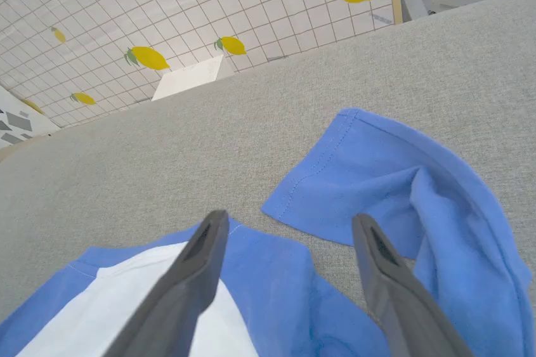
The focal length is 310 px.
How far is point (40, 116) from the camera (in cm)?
115.0
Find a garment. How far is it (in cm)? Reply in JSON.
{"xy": [375, 171], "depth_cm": 20.1}
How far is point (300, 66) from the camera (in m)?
0.328
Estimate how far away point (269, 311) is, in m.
0.172
